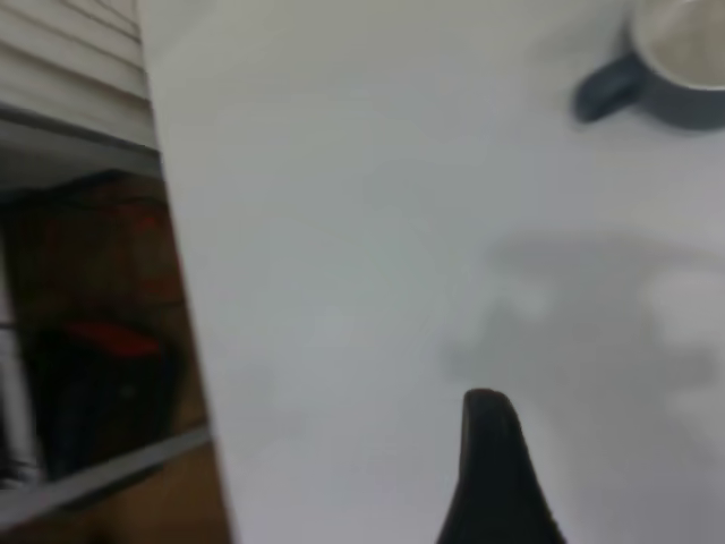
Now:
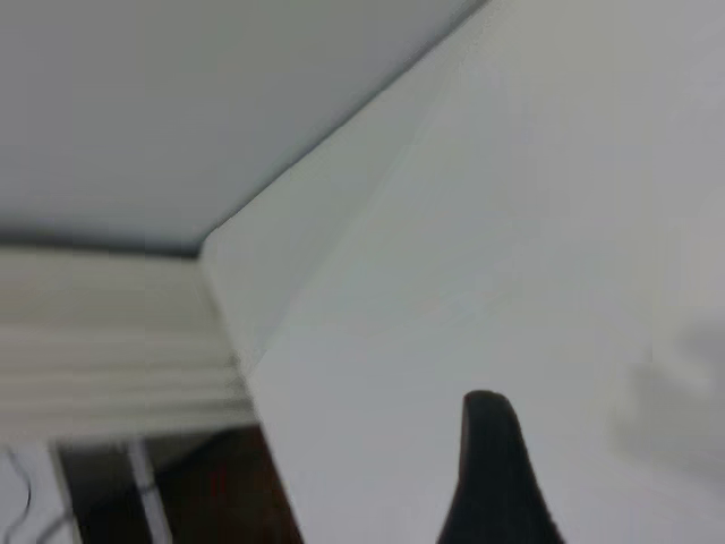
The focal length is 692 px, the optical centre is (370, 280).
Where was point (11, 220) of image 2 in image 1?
out of view
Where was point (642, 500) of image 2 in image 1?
[623, 303]
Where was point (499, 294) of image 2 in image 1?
[535, 17]
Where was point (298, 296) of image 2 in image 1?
out of view
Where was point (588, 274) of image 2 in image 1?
[662, 19]
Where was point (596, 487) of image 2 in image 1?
[572, 278]
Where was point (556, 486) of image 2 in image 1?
[524, 267]
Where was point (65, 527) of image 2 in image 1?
out of view
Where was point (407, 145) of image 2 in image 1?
out of view
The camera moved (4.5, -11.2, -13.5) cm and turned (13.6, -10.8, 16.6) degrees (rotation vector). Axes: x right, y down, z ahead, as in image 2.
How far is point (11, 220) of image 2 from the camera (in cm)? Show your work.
Same point in image 1: out of view, so can't triangulate
Depth ≈ 68.0 cm
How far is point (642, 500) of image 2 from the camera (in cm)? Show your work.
Same point in image 1: (623, 303)
Lens distortion: small
Corrected for the turn = (623, 303) rotated by (-13.6, 10.8, -16.6) degrees = (812, 376)
Parallax in x = 812 - 642 = 170 px
Pixels from centre = 812 - 370 = 442 px
Depth = (focal length · move right - pixels from centre · move ahead) / parallax = (692 · 4.5 - 442 · (-13.5)) / 170 = (3114 - (-5967)) / 170 = 9081 / 170 = 53.4 cm
